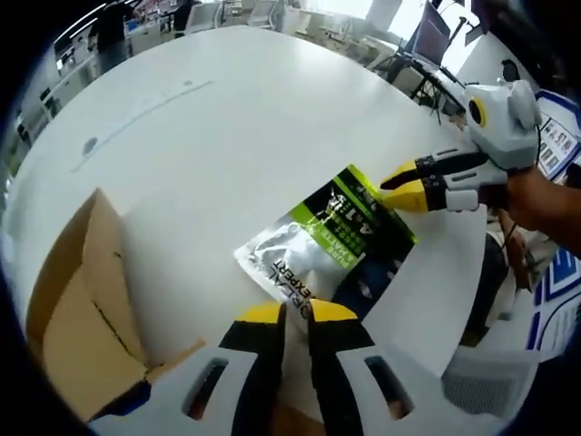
i need the depth for the spot at (190, 100)
A rough figure will do.
around 0.22 metres
how far the white table seen at (227, 118) from the spot at (286, 143)
A rough figure will do.
around 0.09 metres
How far into the scene is the spot at (408, 203), counting from the camera? A rough figure will do.
around 0.16 metres
Need to know the nearer one: the white table seen at (227, 118) or the spot at (297, 87).
the white table seen at (227, 118)
